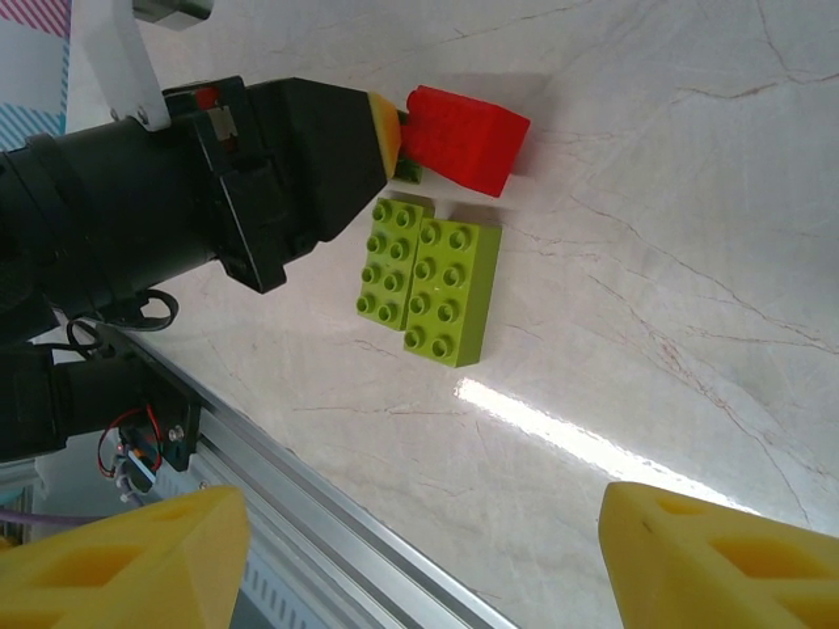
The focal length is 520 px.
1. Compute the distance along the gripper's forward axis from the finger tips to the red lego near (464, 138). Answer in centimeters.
Something like 15.4 cm.
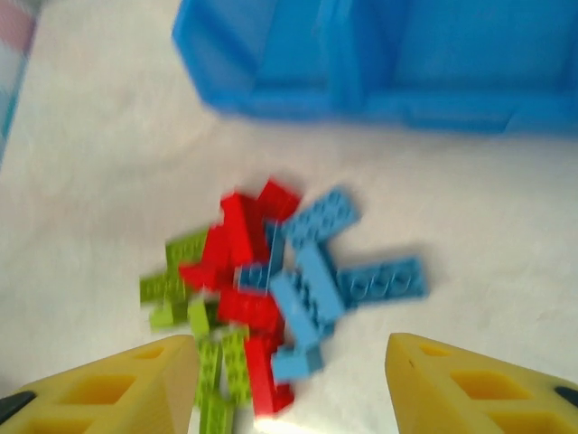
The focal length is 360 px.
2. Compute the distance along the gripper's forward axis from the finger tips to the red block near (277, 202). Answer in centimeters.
Something like 23.3 cm.
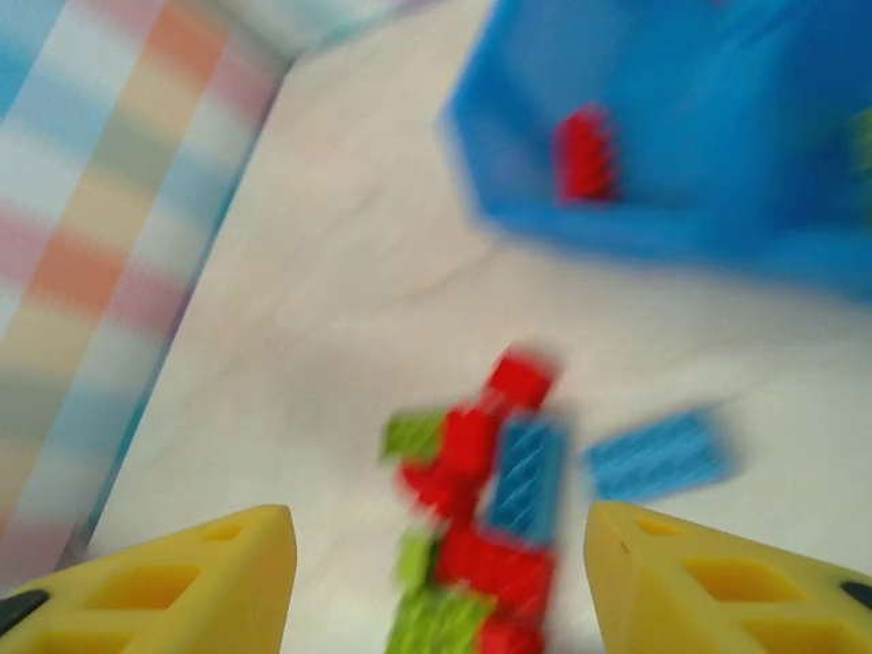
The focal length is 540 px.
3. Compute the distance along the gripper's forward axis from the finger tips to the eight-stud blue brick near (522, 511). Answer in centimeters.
Something like 14.9 cm.
